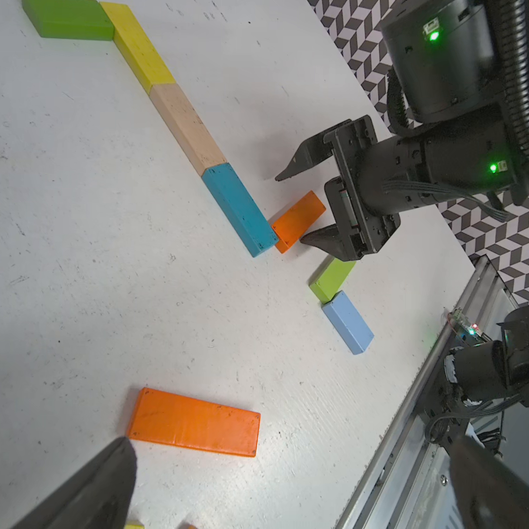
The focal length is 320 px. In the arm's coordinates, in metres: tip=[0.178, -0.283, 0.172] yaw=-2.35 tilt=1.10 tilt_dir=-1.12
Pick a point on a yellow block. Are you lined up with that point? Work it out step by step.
Yellow block: pixel (145, 62)
Spot straight below the gripper: (146, 454)
Gap right in the image ≈ -0.069 m
Gap up in the image ≈ 0.311 m
Image right, in the arm's axes = (cos(yaw), sin(yaw)) = (cos(-2.35), sin(-2.35)) = (-0.703, -0.711)
Image up, in the arm's axes = (-sin(yaw), cos(yaw)) = (0.711, -0.703)
Move = gap right × image right + gap up × image up = -0.069 × (-0.703, -0.711) + 0.311 × (0.711, -0.703) = (0.270, -0.170) m
Goal = tip + move = (0.178, -0.283) + (0.270, -0.170) = (0.448, -0.453) m
Distance to move = √(0.270² + (-0.170)²) = 0.319 m
Lined up (within 0.02 m)? 0.319 ≥ 0.02, so no
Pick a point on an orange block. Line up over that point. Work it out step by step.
Orange block: pixel (171, 419)
Spot straight below the gripper: (146, 454)
Gap right in the image ≈ 0.009 m
Gap up in the image ≈ 0.018 m
Image right, in the arm's axes = (cos(yaw), sin(yaw)) = (cos(-2.35), sin(-2.35)) = (-0.703, -0.711)
Image up, in the arm's axes = (-sin(yaw), cos(yaw)) = (0.711, -0.703)
Move = gap right × image right + gap up × image up = 0.009 × (-0.703, -0.711) + 0.018 × (0.711, -0.703) = (0.006, -0.019) m
Goal = tip + move = (0.178, -0.283) + (0.006, -0.019) = (0.184, -0.302) m
Distance to move = √(0.006² + (-0.019)²) = 0.01992 m
Already lined up (within 0.02 m)? 0.01992 < 0.02, so yes
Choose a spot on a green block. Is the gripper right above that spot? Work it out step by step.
Green block: pixel (63, 16)
Spot straight below the gripper: (146, 454)
Gap right in the image ≈ -0.137 m
Gap up in the image ≈ 0.305 m
Image right, in the arm's axes = (cos(yaw), sin(yaw)) = (cos(-2.35), sin(-2.35)) = (-0.703, -0.711)
Image up, in the arm's axes = (-sin(yaw), cos(yaw)) = (0.711, -0.703)
Move = gap right × image right + gap up × image up = -0.137 × (-0.703, -0.711) + 0.305 × (0.711, -0.703) = (0.313, -0.117) m
Goal = tip + move = (0.178, -0.283) + (0.313, -0.117) = (0.491, -0.400) m
Distance to move = √(0.313² + (-0.117)²) = 0.334 m
Lined up (within 0.02 m)? 0.334 ≥ 0.02, so no
